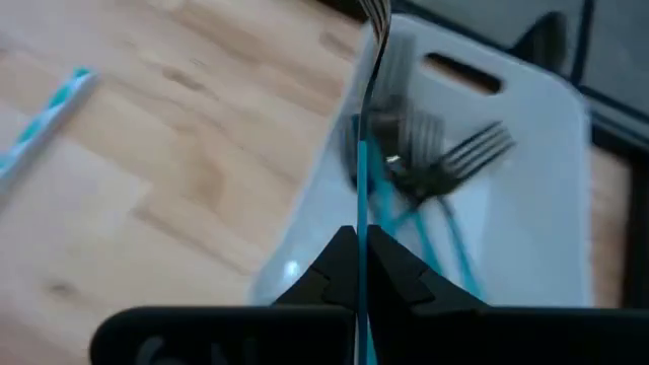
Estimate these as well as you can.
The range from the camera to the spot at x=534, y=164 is 203 millimetres.
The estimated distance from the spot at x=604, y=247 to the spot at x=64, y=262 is 366 millimetres.
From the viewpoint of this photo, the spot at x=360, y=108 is 230 millimetres away.
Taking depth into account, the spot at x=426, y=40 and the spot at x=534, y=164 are 103 millimetres apart.
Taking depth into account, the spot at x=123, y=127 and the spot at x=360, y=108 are 164 millimetres apart.
